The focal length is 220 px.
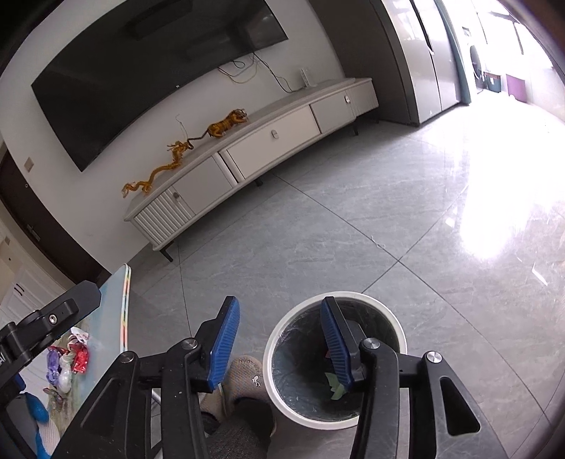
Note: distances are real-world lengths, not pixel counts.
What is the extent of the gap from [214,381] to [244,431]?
0.378 m

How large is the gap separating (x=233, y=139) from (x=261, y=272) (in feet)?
2.336

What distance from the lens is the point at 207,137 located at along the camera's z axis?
3.996 feet

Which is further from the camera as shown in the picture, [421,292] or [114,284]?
[421,292]

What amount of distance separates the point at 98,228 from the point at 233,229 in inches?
40.50

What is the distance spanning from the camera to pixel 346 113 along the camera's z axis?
1.278 m

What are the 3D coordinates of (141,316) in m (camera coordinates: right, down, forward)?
(-0.798, 0.478, 0.984)

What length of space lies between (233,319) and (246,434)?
36.6 cm

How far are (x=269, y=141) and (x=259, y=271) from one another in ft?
2.417

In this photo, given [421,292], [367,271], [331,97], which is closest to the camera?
[421,292]

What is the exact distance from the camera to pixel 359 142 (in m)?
1.338

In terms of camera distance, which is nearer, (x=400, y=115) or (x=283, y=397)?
(x=283, y=397)

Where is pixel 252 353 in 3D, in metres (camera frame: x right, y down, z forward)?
(-0.097, 0.399, 0.628)

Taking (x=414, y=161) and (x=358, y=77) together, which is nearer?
(x=414, y=161)

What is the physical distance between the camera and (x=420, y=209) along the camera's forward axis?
2.498 ft

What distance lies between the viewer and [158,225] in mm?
1100

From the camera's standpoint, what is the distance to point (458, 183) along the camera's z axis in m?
0.756

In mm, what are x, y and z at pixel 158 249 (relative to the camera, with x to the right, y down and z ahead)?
(-738, 107, 1156)

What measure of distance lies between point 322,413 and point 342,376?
1.191 feet

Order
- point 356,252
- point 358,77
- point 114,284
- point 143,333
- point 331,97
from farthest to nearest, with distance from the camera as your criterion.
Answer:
1. point 358,77
2. point 331,97
3. point 143,333
4. point 356,252
5. point 114,284

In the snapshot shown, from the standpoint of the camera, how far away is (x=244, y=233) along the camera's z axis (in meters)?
1.105

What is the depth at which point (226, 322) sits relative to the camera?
0.096m

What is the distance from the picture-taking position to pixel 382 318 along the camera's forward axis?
0.326 meters
